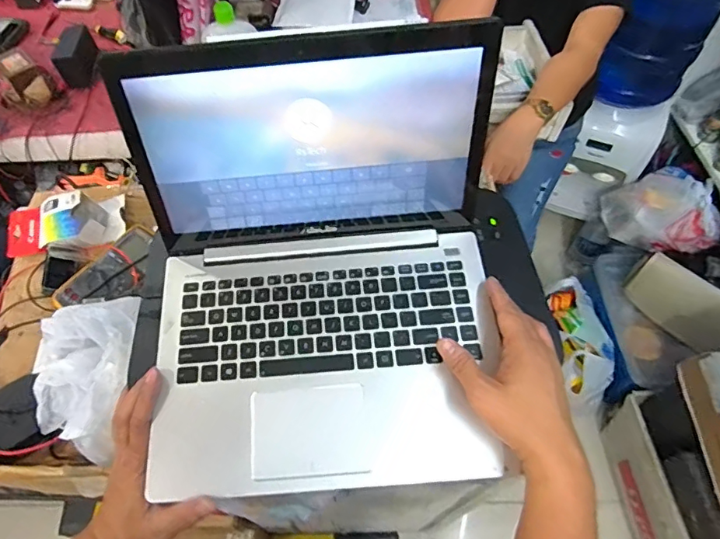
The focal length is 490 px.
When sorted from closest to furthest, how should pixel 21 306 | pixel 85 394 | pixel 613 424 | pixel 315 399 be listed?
pixel 315 399 → pixel 85 394 → pixel 21 306 → pixel 613 424

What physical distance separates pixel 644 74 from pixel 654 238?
1.414ft

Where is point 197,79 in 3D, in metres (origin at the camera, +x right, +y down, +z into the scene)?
(-0.142, -0.164, 0.399)

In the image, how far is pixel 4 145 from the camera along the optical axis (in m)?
0.990

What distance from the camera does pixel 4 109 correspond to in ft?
3.319

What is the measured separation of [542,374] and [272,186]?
11.70 inches

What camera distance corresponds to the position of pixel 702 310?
125.5 centimetres

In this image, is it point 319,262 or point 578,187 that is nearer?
point 319,262

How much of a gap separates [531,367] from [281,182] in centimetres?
28.2

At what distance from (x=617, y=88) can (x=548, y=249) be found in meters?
0.614

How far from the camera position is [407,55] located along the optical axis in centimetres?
39.9

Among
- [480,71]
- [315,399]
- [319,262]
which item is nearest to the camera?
[480,71]

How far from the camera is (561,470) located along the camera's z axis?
1.333 feet

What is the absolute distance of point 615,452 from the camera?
4.485 ft

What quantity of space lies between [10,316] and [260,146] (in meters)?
0.558

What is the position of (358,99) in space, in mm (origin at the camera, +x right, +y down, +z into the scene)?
(-2, -152, 421)

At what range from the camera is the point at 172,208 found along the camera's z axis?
1.592 feet

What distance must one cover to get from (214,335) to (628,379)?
1.210m

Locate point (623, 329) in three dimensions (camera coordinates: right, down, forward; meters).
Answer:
(0.696, 0.154, 1.391)

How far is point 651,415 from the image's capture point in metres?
1.220

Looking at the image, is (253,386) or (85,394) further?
(85,394)

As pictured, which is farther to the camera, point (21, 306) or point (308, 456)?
point (21, 306)

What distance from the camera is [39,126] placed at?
992mm
